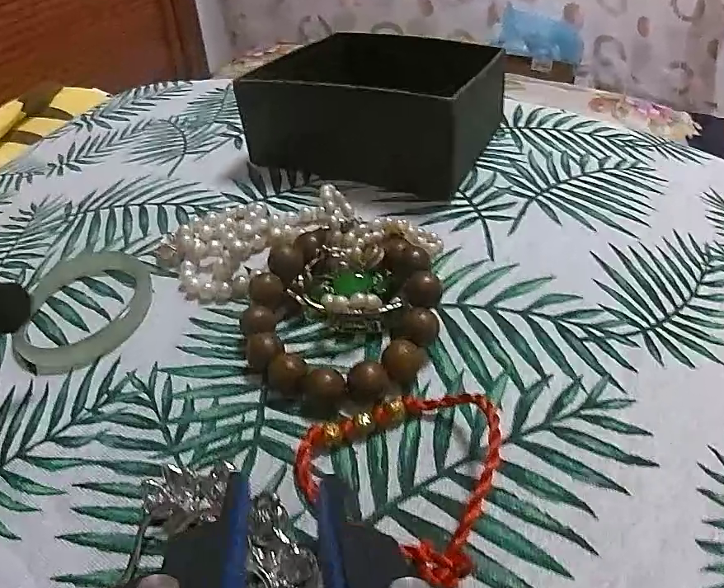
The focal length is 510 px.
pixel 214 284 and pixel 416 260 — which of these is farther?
pixel 214 284

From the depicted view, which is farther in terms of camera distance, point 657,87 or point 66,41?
point 657,87

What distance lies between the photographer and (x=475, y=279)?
0.694 ft

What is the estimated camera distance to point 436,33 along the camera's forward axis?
76.38 inches

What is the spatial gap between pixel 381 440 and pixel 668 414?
0.106 metres

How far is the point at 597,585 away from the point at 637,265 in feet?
0.507

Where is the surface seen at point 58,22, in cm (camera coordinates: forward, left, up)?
(86.1, 62.8, 63.5)

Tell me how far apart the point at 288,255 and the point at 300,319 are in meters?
0.025

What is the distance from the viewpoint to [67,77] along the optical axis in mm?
931

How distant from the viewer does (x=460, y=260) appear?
0.726ft

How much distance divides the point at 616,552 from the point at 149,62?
56.10 inches

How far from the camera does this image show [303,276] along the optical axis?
196 millimetres

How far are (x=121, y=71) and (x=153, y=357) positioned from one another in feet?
3.961

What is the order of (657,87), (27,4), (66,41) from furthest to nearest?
(657,87), (66,41), (27,4)

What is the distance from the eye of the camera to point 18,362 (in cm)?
18.4

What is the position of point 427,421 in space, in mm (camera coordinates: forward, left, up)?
(159, -22, -40)

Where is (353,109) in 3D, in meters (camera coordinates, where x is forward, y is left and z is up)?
(0.245, 0.002, 0.093)

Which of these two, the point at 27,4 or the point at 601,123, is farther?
the point at 27,4

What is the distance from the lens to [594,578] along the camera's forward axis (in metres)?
0.116

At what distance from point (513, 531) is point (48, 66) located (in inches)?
46.18

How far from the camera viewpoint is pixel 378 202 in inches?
10.25

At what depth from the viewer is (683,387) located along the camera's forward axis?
165 mm

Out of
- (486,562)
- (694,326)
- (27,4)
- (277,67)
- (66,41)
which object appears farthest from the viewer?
(66,41)
